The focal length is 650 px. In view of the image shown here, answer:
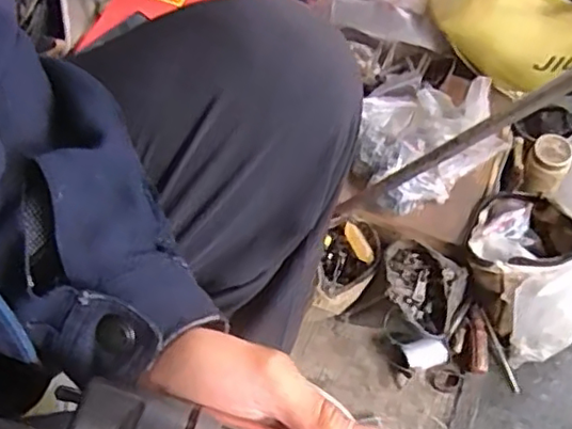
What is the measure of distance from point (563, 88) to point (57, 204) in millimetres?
398

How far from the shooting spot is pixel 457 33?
0.75 metres

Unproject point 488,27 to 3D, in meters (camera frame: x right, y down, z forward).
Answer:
(0.215, -0.199, 0.705)

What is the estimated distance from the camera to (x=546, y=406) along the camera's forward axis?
26.82 inches

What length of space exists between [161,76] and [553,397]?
54.1 centimetres

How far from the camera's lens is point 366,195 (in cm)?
67.1

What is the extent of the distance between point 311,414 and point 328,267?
413 millimetres

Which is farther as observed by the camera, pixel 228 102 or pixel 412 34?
pixel 412 34

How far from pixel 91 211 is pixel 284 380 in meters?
0.12

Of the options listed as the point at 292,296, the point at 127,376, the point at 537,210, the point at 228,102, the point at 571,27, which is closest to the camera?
the point at 127,376

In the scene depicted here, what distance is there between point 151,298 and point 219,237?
8.4 centimetres

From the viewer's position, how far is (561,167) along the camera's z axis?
73.0 centimetres

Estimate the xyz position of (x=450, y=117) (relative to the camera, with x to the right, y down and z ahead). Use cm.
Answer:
(17.6, -10.3, 70.7)

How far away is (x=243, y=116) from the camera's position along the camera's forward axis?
348 mm

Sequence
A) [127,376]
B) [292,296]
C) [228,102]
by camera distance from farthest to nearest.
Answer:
1. [292,296]
2. [228,102]
3. [127,376]

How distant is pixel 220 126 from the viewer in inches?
13.83

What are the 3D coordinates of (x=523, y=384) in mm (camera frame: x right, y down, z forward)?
(245, 176, 689)

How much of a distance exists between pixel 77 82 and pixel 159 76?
0.145 feet

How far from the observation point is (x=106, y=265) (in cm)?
31.2

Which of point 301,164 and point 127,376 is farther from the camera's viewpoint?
point 301,164

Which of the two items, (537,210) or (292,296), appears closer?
(292,296)

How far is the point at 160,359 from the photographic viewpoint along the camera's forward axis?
0.30m

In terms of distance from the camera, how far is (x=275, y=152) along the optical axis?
0.36 m
